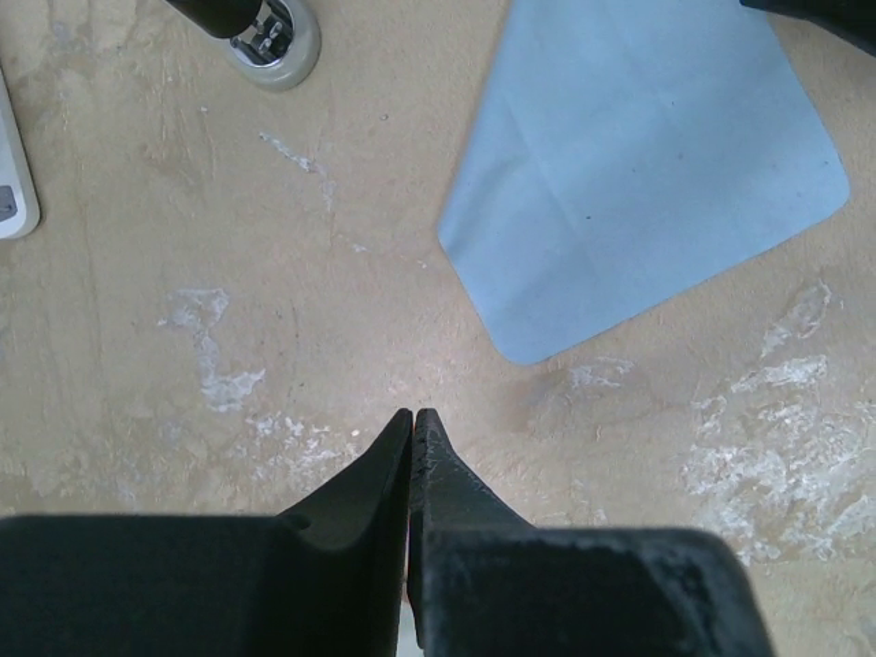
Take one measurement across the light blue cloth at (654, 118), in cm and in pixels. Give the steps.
Actual size ≈ 13.5 cm
Edges: (441, 224), (784, 54)
Size in pixels = √((784 - 441)² + (224 - 54)²) = 383 px
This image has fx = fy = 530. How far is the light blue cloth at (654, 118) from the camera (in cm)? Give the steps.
Distance from the camera = focal length · actual size / size in pixels = 530 · 13.5 / 383 = 18.7 cm
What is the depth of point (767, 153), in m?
0.190
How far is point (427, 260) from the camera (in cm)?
21.6
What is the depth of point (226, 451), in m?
0.242
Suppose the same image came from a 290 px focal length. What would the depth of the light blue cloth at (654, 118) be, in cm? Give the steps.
Distance from the camera = focal length · actual size / size in pixels = 290 · 13.5 / 383 = 10.2 cm
